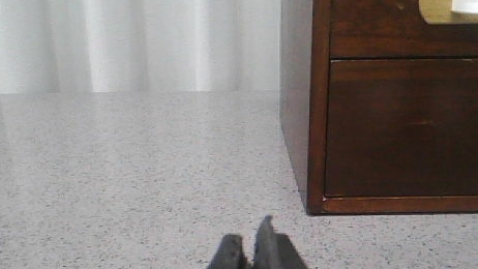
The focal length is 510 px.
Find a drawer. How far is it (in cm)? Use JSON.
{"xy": [420, 126], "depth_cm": 35.3}
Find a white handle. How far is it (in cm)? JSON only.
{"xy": [469, 1], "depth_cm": 30.5}
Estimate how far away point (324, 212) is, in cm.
37.4
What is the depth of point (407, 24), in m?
0.330
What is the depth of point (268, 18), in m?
0.753
